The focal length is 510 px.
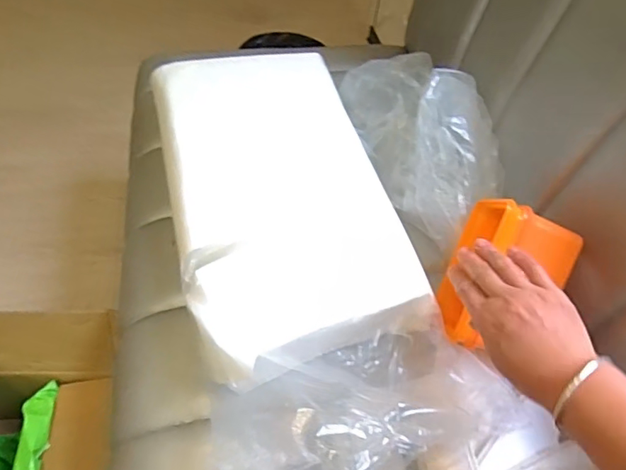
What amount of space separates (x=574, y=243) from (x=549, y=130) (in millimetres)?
165

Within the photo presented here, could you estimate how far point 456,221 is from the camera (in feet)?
2.082

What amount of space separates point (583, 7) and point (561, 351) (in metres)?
0.398

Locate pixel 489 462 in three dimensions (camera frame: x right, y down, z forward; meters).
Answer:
(0.172, 0.222, 0.493)

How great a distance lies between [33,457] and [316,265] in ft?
1.569

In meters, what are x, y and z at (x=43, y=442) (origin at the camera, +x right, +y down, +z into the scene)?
(-0.380, 0.292, 0.714)

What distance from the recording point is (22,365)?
75.6 cm

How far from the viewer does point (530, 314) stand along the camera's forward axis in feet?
1.338

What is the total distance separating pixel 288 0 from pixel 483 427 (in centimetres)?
195.6

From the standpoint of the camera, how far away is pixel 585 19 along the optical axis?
1.821 feet

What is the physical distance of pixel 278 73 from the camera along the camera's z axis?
816 mm

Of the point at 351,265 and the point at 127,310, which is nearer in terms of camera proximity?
the point at 351,265

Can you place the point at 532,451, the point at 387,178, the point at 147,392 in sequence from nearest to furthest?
the point at 532,451
the point at 147,392
the point at 387,178

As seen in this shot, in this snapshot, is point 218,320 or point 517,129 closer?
point 218,320

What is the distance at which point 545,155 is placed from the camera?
0.614 meters

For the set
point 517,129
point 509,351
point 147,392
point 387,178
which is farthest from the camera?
point 387,178

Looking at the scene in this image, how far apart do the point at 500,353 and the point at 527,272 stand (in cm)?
7.7

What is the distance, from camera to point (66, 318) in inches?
28.85

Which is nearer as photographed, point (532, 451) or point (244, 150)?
point (532, 451)

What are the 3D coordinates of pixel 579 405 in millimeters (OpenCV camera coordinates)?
(186, 119, 353)

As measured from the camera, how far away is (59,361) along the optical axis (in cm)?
76.1

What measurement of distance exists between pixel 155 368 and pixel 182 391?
0.051 meters

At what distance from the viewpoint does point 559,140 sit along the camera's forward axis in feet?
1.948
